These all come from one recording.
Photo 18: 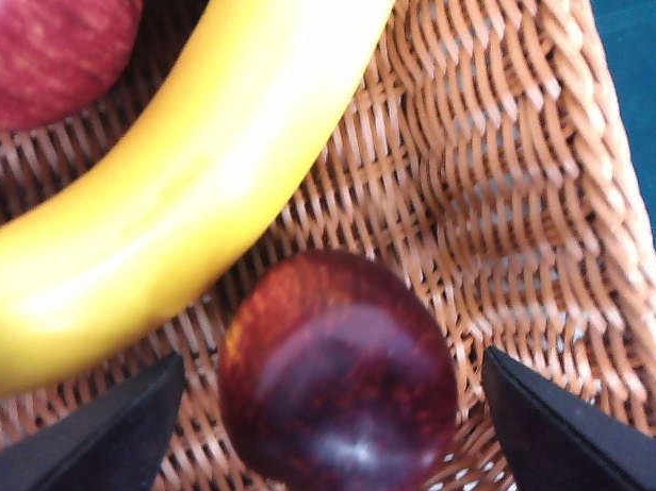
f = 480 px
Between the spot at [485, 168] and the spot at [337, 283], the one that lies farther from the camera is the spot at [485, 168].
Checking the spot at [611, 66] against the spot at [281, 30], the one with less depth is the spot at [281, 30].
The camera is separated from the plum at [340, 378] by ten centimetres.
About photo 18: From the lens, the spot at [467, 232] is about fifteen centimetres away.
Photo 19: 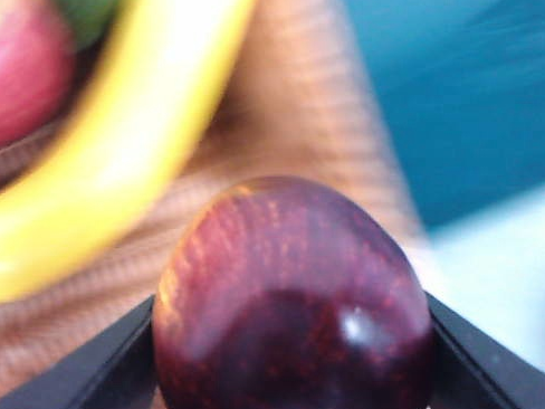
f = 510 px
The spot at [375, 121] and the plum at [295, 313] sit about twenty centimetres from each other.
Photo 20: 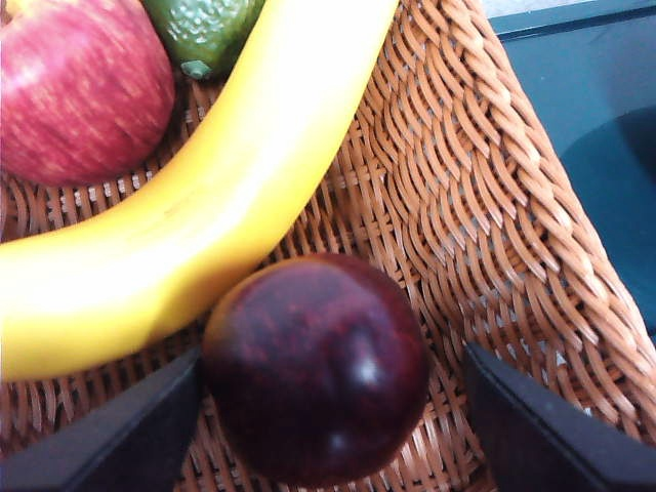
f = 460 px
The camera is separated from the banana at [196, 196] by thirteen centimetres.
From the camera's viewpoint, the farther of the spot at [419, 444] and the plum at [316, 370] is the spot at [419, 444].
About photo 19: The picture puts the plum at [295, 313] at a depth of nine centimetres.
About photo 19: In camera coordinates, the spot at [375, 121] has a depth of twenty-seven centimetres.
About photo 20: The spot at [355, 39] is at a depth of fourteen centimetres.
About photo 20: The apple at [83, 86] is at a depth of twelve centimetres.
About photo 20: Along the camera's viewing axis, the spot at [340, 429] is ten centimetres out.
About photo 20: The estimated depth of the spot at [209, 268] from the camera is thirteen centimetres.
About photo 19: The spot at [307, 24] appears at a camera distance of twenty-one centimetres.
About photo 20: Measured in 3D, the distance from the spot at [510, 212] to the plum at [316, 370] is eight centimetres.
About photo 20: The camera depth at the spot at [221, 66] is sixteen centimetres.
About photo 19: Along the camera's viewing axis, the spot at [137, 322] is eleven centimetres out.
